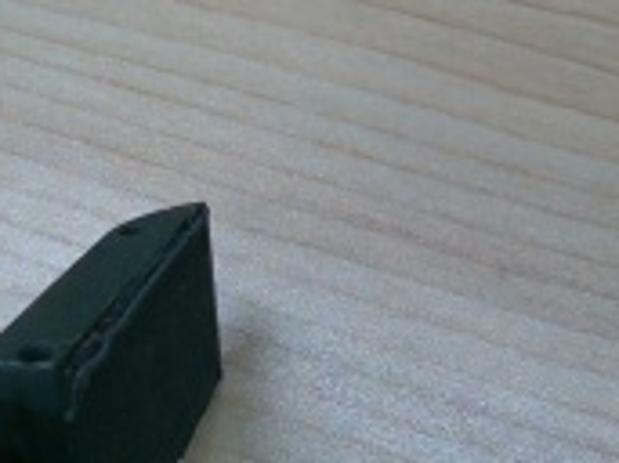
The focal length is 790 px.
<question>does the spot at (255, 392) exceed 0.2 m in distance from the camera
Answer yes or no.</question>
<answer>no</answer>
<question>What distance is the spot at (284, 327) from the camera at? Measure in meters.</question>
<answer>0.109 m</answer>
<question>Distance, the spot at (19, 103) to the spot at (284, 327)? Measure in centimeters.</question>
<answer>5.9 cm</answer>
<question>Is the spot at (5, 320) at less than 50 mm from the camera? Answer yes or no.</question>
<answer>no</answer>
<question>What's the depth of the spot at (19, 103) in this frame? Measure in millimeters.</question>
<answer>132 mm</answer>
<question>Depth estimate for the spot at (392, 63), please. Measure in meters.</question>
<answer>0.126 m</answer>
